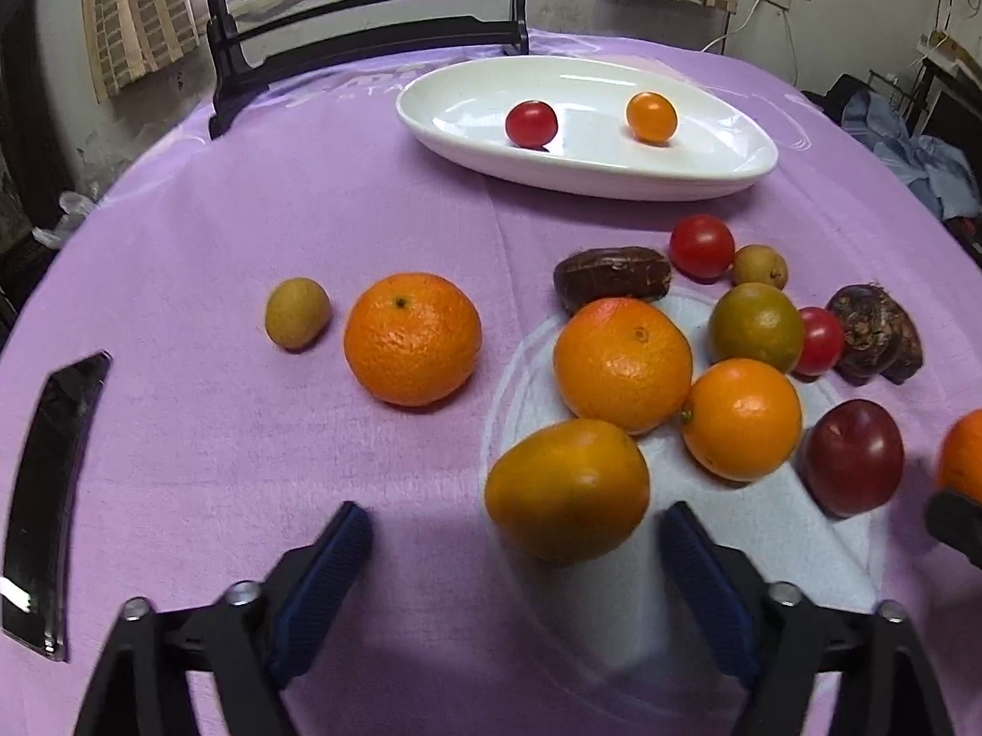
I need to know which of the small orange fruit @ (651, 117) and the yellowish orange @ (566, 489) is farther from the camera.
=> small orange fruit
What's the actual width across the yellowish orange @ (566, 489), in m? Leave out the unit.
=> 0.039
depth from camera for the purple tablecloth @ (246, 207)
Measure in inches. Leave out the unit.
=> 8.1
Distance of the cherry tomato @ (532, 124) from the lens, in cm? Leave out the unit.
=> 20.4
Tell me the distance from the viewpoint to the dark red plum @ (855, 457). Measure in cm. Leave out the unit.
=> 10.0
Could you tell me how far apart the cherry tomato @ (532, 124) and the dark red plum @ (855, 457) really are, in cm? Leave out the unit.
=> 22.5
